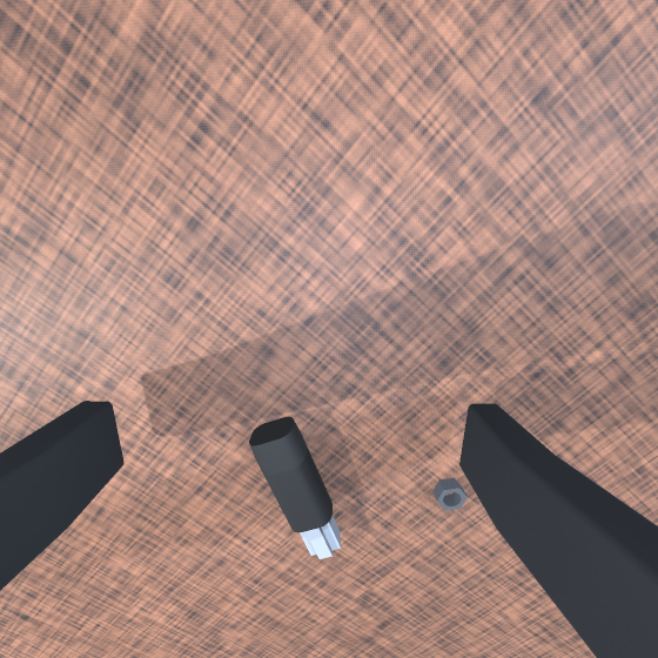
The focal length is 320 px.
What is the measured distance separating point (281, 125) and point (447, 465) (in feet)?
0.402

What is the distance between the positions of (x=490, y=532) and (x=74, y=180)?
0.186 m

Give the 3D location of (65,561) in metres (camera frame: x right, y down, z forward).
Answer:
(-0.110, 0.097, 0.134)

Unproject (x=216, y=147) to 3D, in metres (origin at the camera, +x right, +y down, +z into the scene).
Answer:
(-0.030, -0.048, 0.085)

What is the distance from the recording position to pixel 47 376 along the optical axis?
0.107 meters

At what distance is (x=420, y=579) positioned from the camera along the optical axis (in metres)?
0.137

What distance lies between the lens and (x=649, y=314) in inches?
3.93

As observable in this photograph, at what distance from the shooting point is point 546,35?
3.06 inches

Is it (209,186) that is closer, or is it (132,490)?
(209,186)

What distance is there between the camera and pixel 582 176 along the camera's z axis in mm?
88

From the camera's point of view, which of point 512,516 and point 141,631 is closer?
point 512,516

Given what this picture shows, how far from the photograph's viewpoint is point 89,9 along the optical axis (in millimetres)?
76

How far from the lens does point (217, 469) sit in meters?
0.119

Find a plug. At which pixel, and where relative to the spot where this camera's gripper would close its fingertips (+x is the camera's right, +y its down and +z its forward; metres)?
(296,484), offset (0.001, 0.017, 0.005)

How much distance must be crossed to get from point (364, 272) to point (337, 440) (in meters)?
0.060

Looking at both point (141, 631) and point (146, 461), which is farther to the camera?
point (141, 631)

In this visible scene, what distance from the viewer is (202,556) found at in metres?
0.133

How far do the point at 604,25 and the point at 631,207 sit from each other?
45 mm

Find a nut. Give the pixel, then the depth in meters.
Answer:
[452, 497], 0.120 meters
